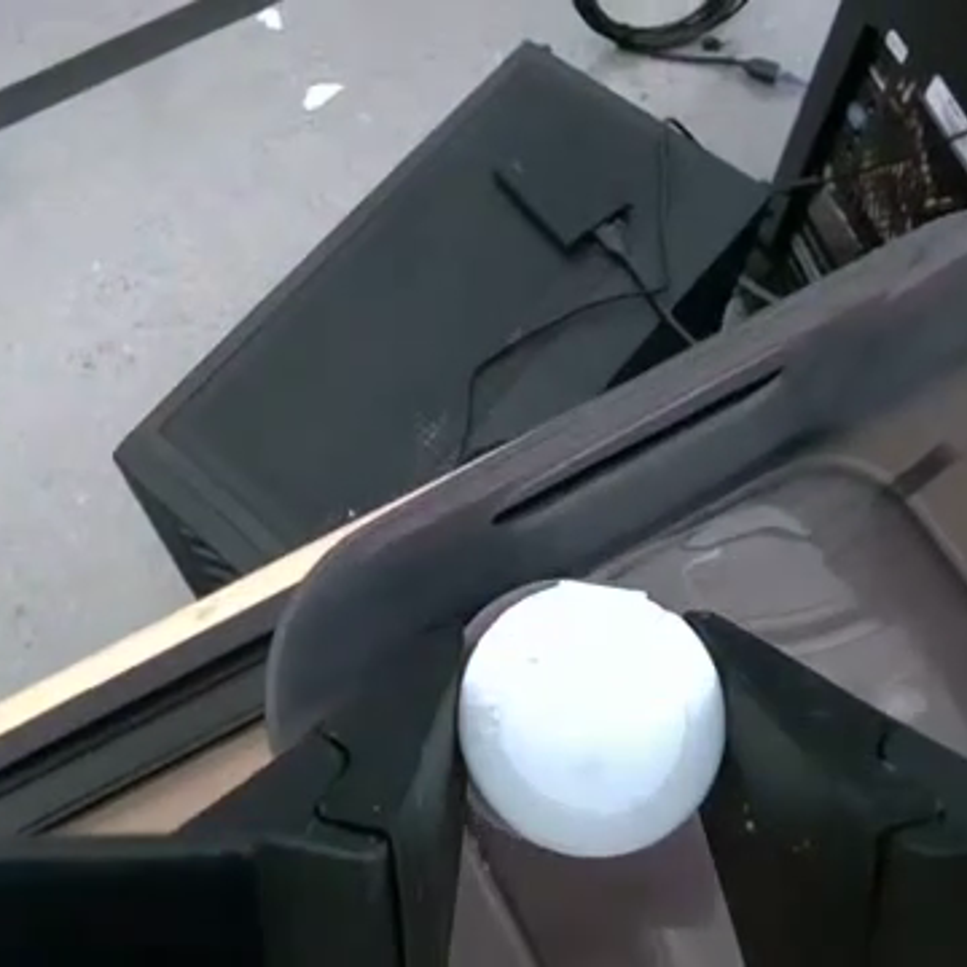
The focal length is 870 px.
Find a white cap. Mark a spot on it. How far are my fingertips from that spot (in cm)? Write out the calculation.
Where the fingertips would meet: pixel (566, 645), depth: about 11.0 cm
White cap: pixel (589, 686), depth: about 8.8 cm
Ahead = object depth - fingertip depth = 8.8 - 11.0 = -2.2 cm
Right of the fingertips: about 0.0 cm
Down from the fingertips: about 0.1 cm
Distance = sqrt(ahead^2 + right^2 + down^2) = sqrt((-2.2)^2 + 0.0^2 + 0.1^2) = 2.2 cm
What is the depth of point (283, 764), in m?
0.069
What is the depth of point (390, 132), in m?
1.267
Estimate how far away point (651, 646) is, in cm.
9.0
